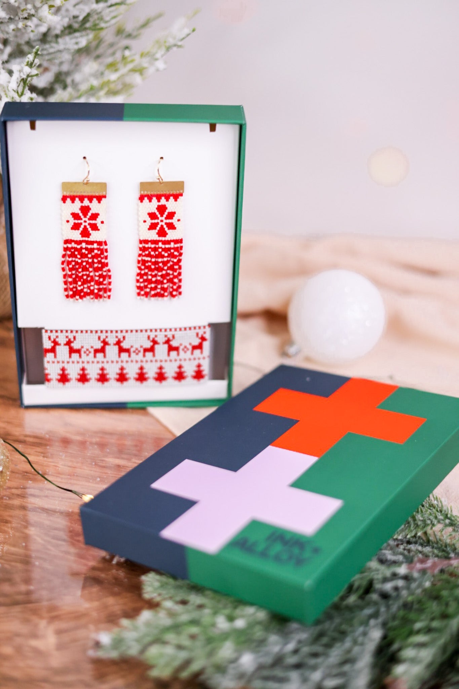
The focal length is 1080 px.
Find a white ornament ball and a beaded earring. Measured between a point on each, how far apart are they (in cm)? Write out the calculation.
White ornament ball: pixel (336, 316), depth: about 60.2 cm
Beaded earring: pixel (84, 240), depth: about 54.9 cm
Difference in the image plane: about 13.8 cm
Depth difference = 60.2 - 54.9 = 5.3 cm
Distance = sqrt(difference in the image plane^2 + depth difference^2) = sqrt(13.8^2 + 5.3^2) = 14.8 cm
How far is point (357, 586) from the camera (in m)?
0.441
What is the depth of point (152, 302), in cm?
56.7
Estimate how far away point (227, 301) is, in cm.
57.2
